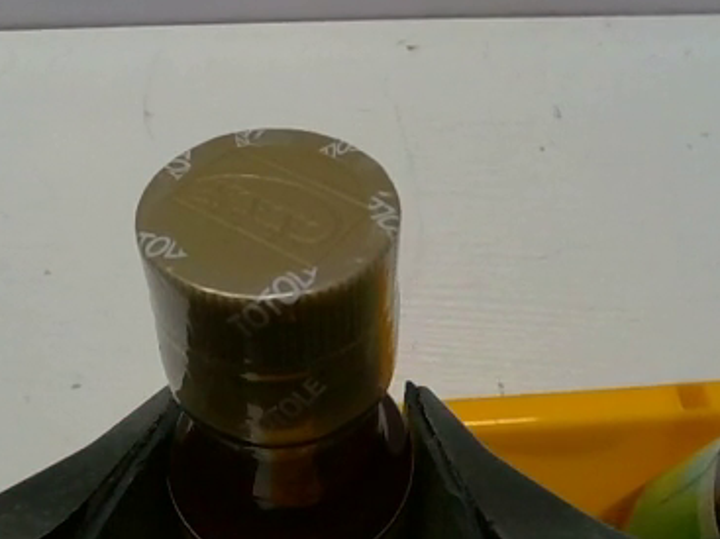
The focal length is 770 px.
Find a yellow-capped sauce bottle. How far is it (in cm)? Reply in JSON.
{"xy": [267, 230], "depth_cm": 9.3}
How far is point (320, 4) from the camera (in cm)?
38.8
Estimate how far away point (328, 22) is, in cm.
39.6
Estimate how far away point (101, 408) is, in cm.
29.1
